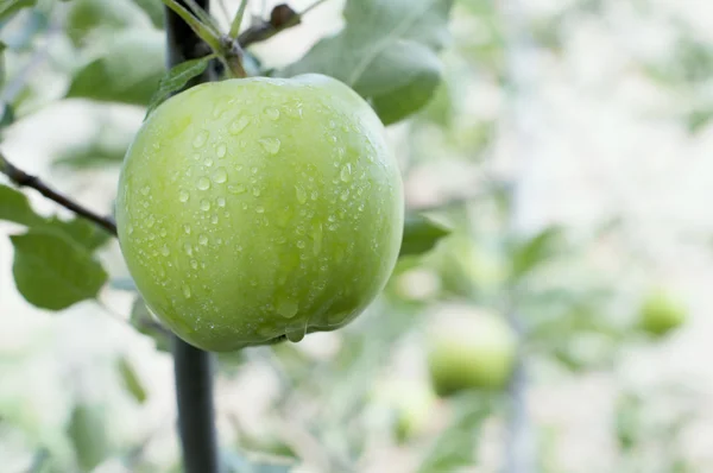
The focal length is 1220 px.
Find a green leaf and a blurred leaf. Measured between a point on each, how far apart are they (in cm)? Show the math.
Green leaf: at (124, 70), depth ≈ 41.1 cm
Blurred leaf: at (55, 270), depth ≈ 39.7 cm
Difference in the image plane ≈ 7.0 cm
Depth difference = 41.1 - 39.7 = 1.4 cm
Total distance = √(difference in the image plane² + depth difference²) = √(7.0² + 1.4²) = 7.1 cm
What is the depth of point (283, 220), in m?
0.312
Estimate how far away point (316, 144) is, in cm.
31.5
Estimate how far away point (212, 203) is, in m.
0.311
